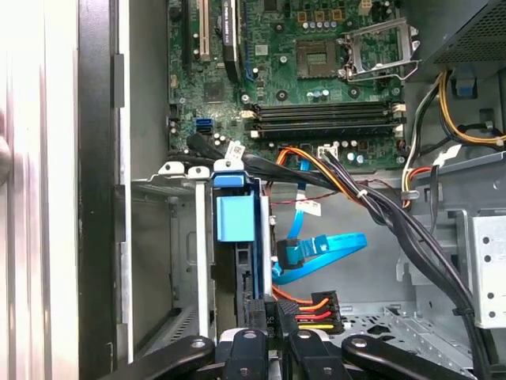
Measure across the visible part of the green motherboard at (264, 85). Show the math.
Actual size ≈ 24.1 cm
Edges: (169, 85), (401, 85)
Size in pixels = 401 - 169 = 232 px
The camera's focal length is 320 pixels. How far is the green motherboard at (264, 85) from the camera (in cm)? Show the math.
Distance from the camera = focal length · actual size / size in pixels = 320 · 24.1 / 232 = 33.2 cm
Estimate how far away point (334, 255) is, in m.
0.22
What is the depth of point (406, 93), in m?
0.33
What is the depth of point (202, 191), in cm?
18.7
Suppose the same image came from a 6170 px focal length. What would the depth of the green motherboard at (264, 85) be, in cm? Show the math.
Distance from the camera = focal length · actual size / size in pixels = 6170 · 24.1 / 232 = 640.9 cm
